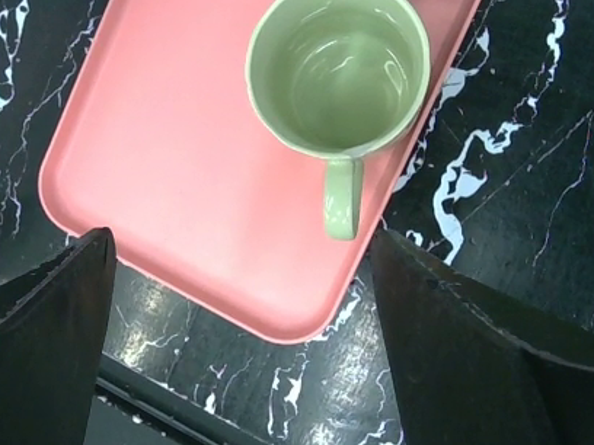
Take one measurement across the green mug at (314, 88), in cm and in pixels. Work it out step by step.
Actual size ≈ 8.3 cm
Endpoints: (248, 54), (403, 135)
Apparent size = √((403 - 248)² + (135 - 54)²) = 175 px
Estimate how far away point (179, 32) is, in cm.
38.1
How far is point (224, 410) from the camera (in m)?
0.368
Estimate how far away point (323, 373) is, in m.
0.353
